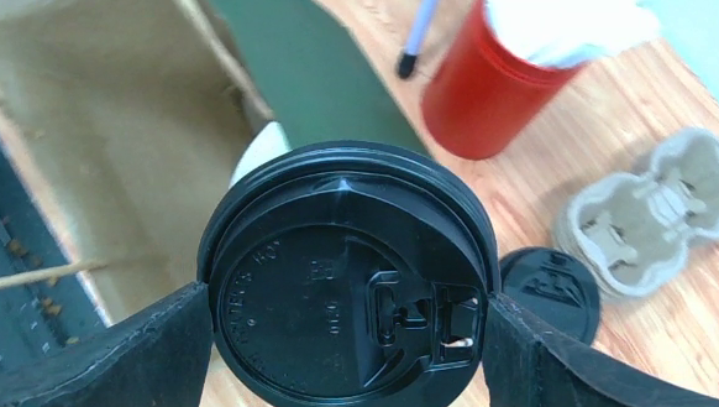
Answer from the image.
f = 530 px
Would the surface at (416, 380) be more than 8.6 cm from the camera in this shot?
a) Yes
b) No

a

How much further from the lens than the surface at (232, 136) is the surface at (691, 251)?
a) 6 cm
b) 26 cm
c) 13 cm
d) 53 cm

c

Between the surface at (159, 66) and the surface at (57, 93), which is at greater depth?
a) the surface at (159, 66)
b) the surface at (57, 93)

a

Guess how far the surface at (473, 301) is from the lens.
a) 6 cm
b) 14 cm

b

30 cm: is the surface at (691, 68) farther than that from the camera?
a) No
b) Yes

b

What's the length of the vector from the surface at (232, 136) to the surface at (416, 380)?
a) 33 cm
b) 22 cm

a

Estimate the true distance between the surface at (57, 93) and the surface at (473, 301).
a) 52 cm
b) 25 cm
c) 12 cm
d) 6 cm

b

